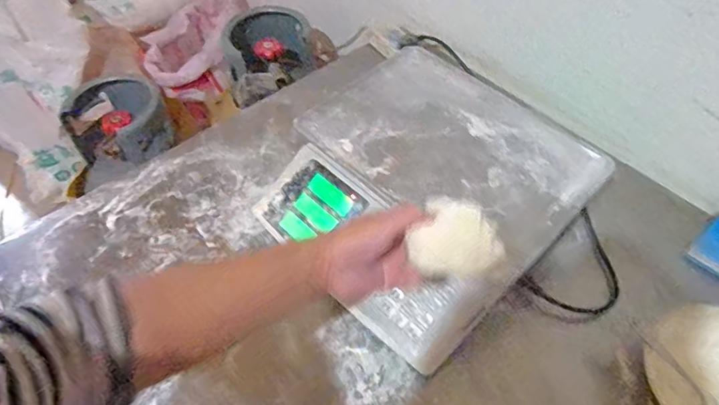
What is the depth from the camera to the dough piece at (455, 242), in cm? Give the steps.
Edges: (404, 240), (502, 241)
True size across the view ≈ 8.0 cm
Size in the image = √((502 - 404)² + (241 - 240)²) = 98 px
Focal length ≈ 480 px
Depth = focal length × true size / size in the image = 480 × 8.0 / 98 = 39.2 cm
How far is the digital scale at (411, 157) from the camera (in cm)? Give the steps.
Edges: (532, 111), (347, 309)
True size across the view ≈ 36.1 cm
Size in the image = √((532 - 347)² + (309 - 111)²) = 271 px
Depth = focal length × true size / size in the image = 480 × 36.1 / 271 = 63.9 cm
